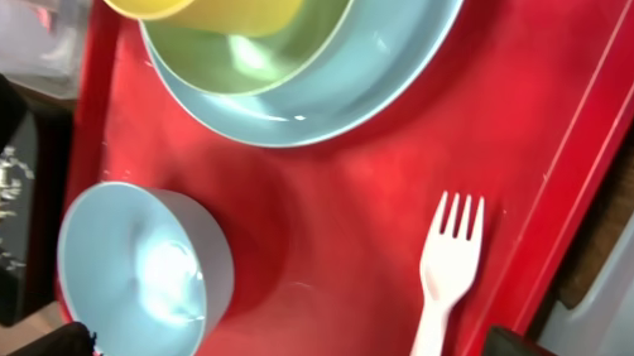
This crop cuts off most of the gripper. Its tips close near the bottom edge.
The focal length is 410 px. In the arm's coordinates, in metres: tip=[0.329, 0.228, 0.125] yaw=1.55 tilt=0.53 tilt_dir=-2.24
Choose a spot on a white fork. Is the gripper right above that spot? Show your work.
White fork: at (450, 258)
Going straight down, the gripper lands at: (392, 233)
Offset right in the picture: about 0.029 m
Offset up in the picture: about -0.008 m
Picture right, in the arm's axes = (cos(yaw), sin(yaw)) = (cos(1.55), sin(1.55)) = (0.021, 1.000)
Picture up, in the arm's axes = (-sin(yaw), cos(yaw)) = (-1.000, 0.021)
Move = offset right * picture right + offset up * picture up = 0.029 * (0.021, 1.000) + (-0.008) * (-1.000, 0.021) = (0.009, 0.029) m
Target = tip + move = (0.329, 0.228) + (0.009, 0.029) = (0.338, 0.257) m
Length of the move = sqrt(0.009^2 + 0.029^2) = 0.030 m
Lined up (within 0.02 m)? 0.030 >= 0.02, so no
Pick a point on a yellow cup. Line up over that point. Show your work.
Yellow cup: at (240, 0)
Going straight down, the gripper lands at: (392, 233)
Offset right in the picture: about -0.049 m
Offset up in the picture: about 0.102 m
Picture right, in the arm's axes = (cos(yaw), sin(yaw)) = (cos(1.55), sin(1.55)) = (0.021, 1.000)
Picture up, in the arm's axes = (-sin(yaw), cos(yaw)) = (-1.000, 0.021)
Move = offset right * picture right + offset up * picture up = -0.049 * (0.021, 1.000) + 0.102 * (-1.000, 0.021) = (-0.103, -0.047) m
Target = tip + move = (0.329, 0.228) + (-0.103, -0.047) = (0.226, 0.181) m
Length of the move = sqrt((-0.103)^2 + (-0.047)^2) = 0.113 m
Already lined up (within 0.02 m)? 0.113 >= 0.02, so no
